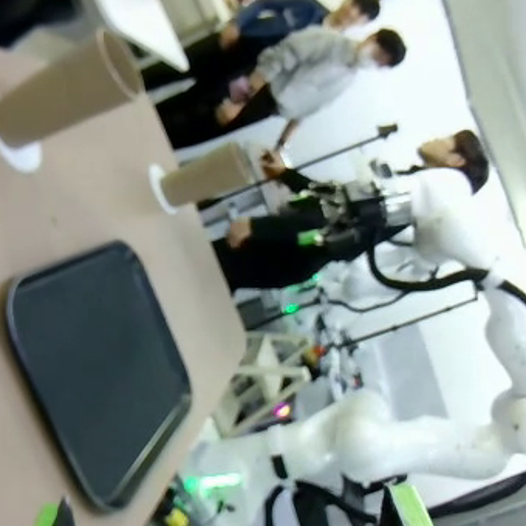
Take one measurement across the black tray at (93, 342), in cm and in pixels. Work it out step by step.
Actual size ≈ 26.1 cm
Opposite edges: (58, 263), (148, 469)
Size in pixels = sqrt((148 - 58)^2 + (469 - 263)^2) = 225 px
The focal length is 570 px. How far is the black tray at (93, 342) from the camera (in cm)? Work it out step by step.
Distance = focal length * actual size / size in pixels = 570 * 26.1 / 225 = 66.1 cm
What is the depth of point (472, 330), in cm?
264.1
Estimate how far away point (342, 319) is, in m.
2.965
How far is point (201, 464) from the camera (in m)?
1.119
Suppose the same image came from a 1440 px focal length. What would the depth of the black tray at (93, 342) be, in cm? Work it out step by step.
Distance = focal length * actual size / size in pixels = 1440 * 26.1 / 225 = 167.0 cm
